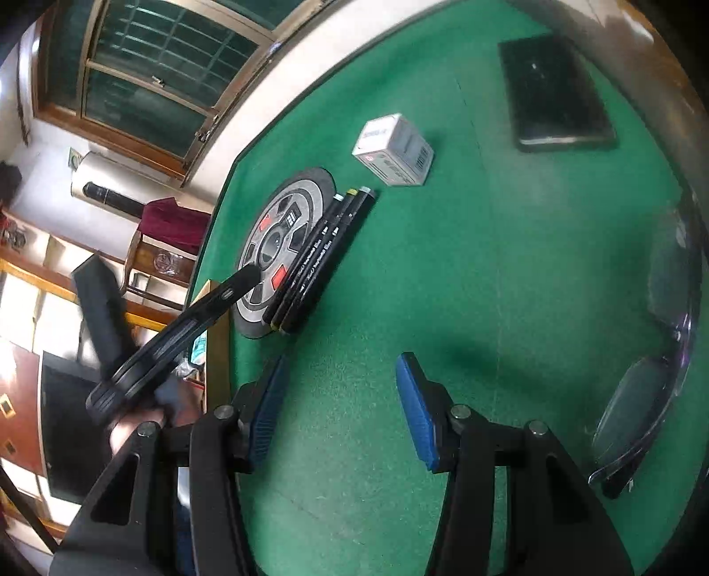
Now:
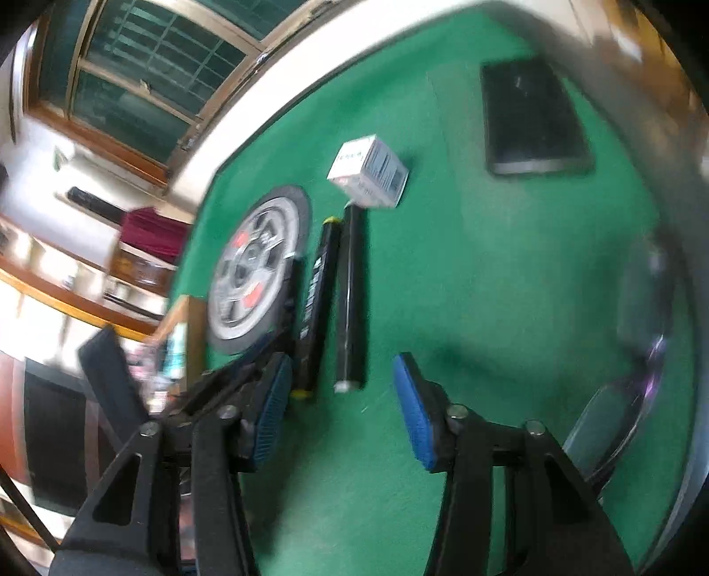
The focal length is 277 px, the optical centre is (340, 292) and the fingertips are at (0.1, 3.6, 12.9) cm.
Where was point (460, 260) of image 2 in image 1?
[487, 237]
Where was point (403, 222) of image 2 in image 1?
[429, 200]
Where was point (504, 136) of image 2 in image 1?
[529, 110]
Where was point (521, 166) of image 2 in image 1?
[547, 140]
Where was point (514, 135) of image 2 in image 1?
[538, 110]
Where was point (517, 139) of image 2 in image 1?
[541, 114]
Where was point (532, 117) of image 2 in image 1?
[555, 92]
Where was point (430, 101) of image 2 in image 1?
[452, 79]
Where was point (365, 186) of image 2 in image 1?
[391, 163]
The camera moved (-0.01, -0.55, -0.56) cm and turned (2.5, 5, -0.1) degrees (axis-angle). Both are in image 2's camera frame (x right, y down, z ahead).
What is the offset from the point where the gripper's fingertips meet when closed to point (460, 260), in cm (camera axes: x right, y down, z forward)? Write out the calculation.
In image 1: (487, 237)
Lens distortion: too large to triangulate
Depth ≈ 13.9 cm
Right of the camera ≈ 6.4 cm
Down from the camera ≈ -1.7 cm
From the fingertips = (right, down, depth) − fingertips = (6.4, -1.7, 13.9) − (0.1, 3.6, 12.9) = (6.3, -5.3, 1.0) cm
Is that point where the fingertips would close? no
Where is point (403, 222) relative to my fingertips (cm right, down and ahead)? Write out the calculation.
In image 1: (429, 200)
Lens distortion: small
With the camera's turn undone = (429, 200) rotated by (-2.5, -5, 0.1) degrees = (402, 215)
Shift in y = 215 − 222 = -7 px, too small to triangulate
Depth ≈ 17.5 cm
Right of the camera ≈ 4.1 cm
Down from the camera ≈ -4.6 cm
From the fingertips = (right, down, depth) − fingertips = (4.1, -4.6, 17.5) − (0.1, 3.6, 12.9) = (4.0, -8.2, 4.6) cm
Is that point where the fingertips would close? no
